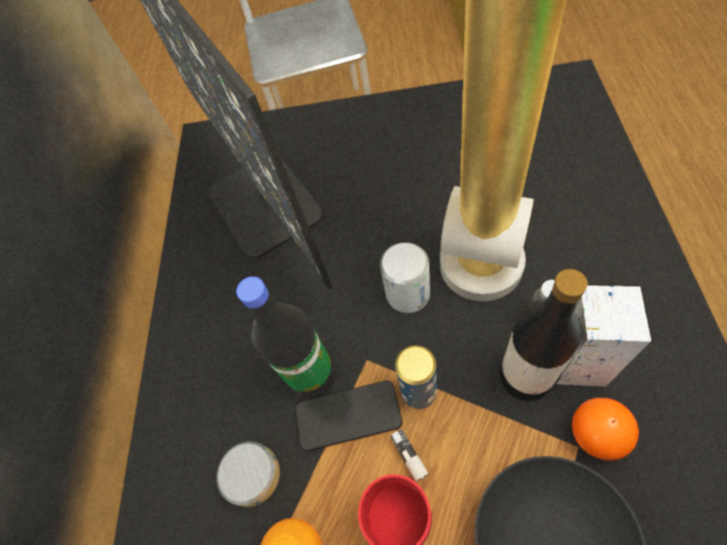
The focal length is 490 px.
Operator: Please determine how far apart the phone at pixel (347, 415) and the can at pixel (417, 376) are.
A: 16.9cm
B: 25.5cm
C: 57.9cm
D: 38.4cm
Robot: A
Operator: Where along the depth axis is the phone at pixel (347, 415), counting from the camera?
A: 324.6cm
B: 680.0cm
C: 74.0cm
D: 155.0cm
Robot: C
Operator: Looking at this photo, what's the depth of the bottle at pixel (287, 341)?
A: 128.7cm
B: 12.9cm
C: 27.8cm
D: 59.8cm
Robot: D
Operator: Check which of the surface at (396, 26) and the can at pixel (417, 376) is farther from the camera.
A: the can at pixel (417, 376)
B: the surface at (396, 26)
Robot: B
